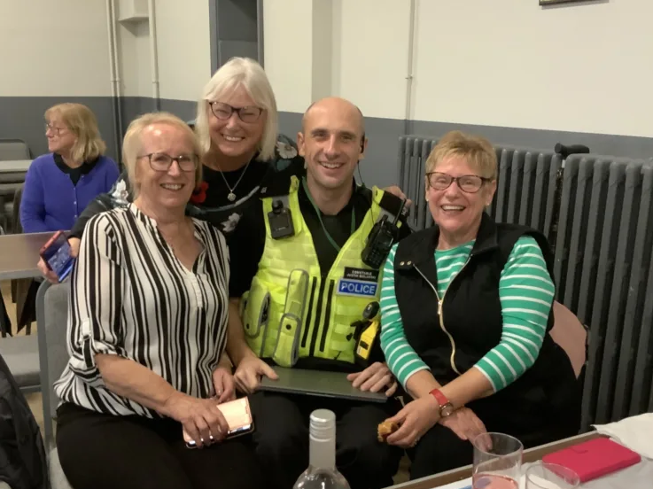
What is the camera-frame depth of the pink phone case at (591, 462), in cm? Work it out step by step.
Edges: (542, 459), (641, 457)
True size parallel to the image plane ≈ 17.7 cm
Apparent size = sqrt((641 - 542)^2 + (459 - 457)^2) = 99 px
Focal length ≈ 650 px
Depth = focal length * true size / apparent size = 650 * 17.7 / 99 = 116.2 cm
